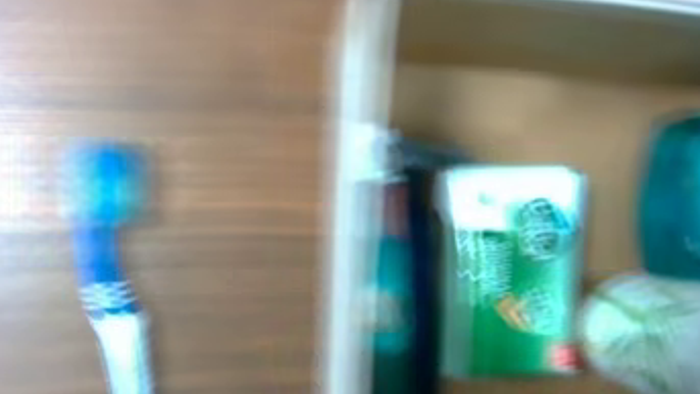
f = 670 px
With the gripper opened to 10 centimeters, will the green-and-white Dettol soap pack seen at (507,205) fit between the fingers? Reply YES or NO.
YES

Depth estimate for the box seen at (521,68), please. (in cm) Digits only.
29.6

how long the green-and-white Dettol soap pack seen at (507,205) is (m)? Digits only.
0.090

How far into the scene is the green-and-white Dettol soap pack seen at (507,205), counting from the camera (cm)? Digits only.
28.0

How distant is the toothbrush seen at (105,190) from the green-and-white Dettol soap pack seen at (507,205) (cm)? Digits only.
16.7

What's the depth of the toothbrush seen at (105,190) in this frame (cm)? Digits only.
27.2

